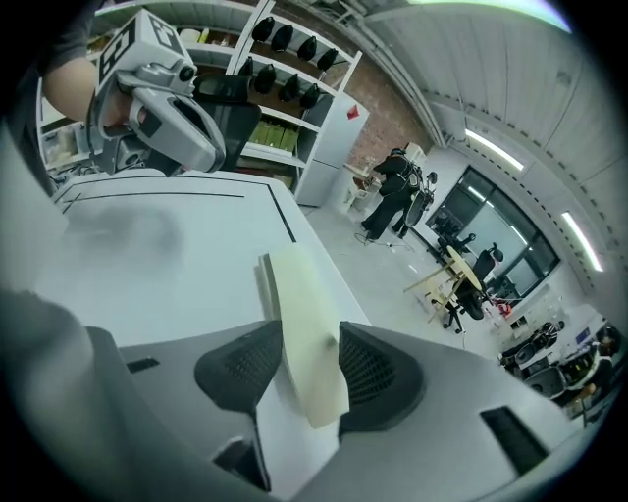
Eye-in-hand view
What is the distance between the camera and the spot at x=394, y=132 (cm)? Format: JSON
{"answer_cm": 242.8}
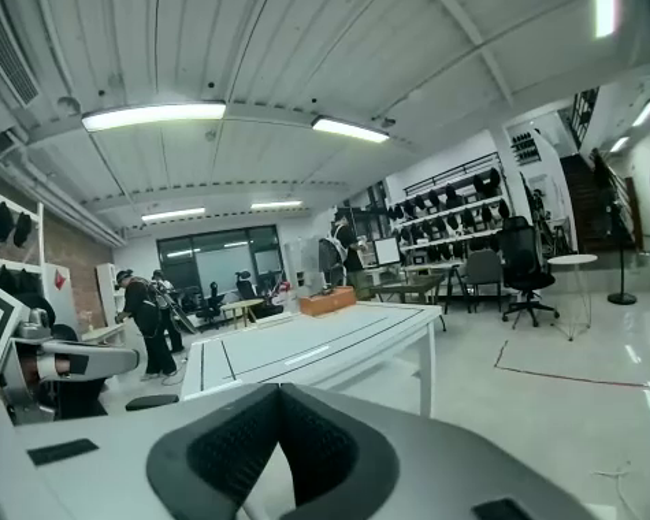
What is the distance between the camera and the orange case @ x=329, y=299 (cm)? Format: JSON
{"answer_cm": 96.1}
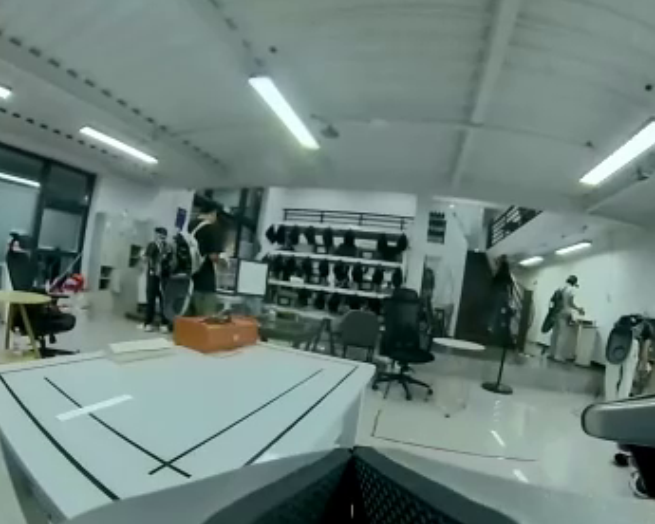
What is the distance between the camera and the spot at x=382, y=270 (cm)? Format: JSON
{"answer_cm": 369.8}
